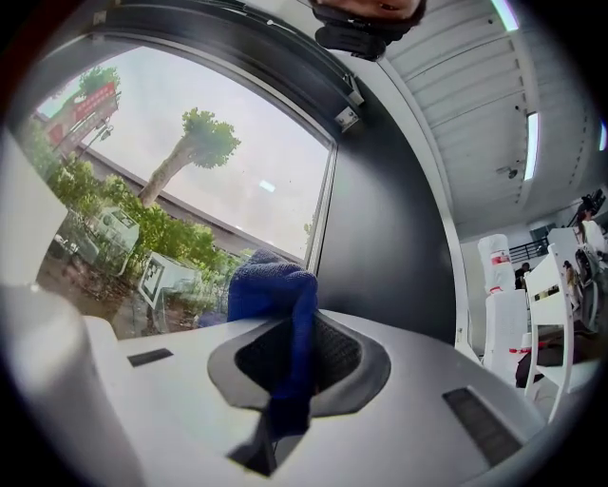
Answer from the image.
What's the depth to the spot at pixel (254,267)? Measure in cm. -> 8.8 centimetres.
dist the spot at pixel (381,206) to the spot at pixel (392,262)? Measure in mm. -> 58 millimetres.
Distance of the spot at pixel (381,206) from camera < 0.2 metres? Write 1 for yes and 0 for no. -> 1
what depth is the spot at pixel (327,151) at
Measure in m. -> 0.251 metres.
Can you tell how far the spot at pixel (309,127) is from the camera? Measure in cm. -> 24.4 centimetres.
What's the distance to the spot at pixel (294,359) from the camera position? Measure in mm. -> 85 millimetres.
